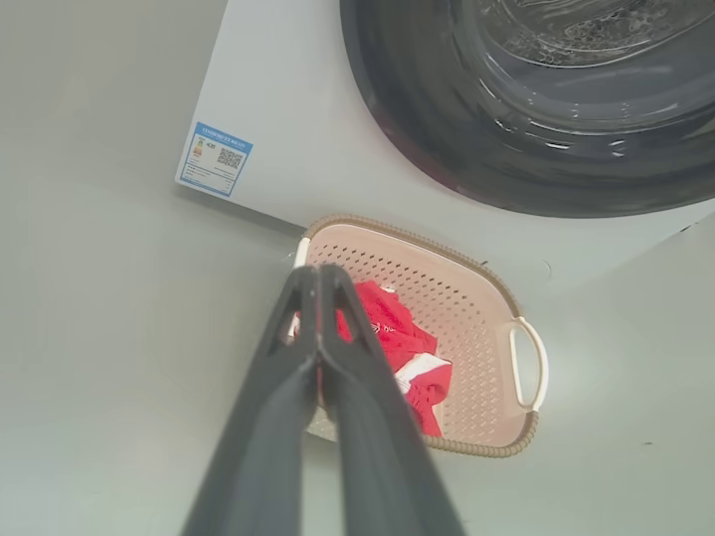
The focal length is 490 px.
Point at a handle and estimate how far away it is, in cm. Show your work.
Position in the image: (519, 322)
Endpoints: (523, 318), (536, 411)
Apparent size = √((536 − 523)² + (411 − 318)²) = 94 px
Real size ≈ 11.4 cm
Depth = focal length × real size ÷ apparent size = 490 × 11.4 ÷ 94 = 59.4 cm
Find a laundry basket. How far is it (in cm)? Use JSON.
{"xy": [457, 297], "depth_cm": 66.8}
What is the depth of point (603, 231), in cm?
64.5
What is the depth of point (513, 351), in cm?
60.7
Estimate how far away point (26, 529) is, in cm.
41.0
